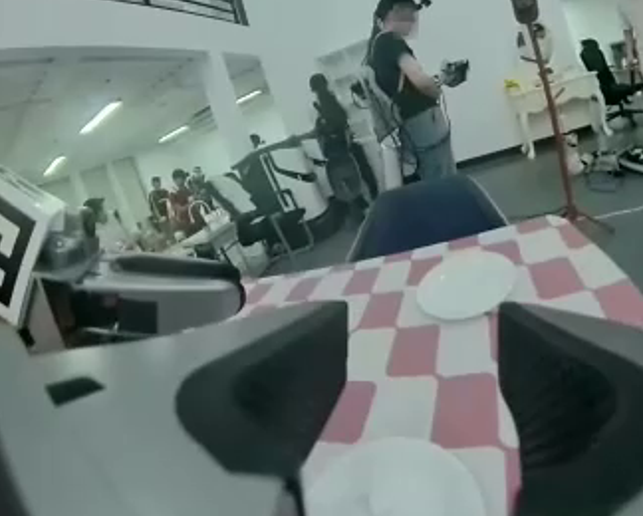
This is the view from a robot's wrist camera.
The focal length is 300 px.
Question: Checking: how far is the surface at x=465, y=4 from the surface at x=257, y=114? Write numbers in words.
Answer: Eleven feet

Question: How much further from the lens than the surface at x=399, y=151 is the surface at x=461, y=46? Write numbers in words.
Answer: Three feet

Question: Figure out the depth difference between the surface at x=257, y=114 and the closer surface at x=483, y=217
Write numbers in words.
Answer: Thirteen feet

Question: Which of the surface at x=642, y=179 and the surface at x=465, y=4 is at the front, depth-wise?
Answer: The surface at x=642, y=179

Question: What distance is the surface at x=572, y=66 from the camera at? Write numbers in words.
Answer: Seven feet

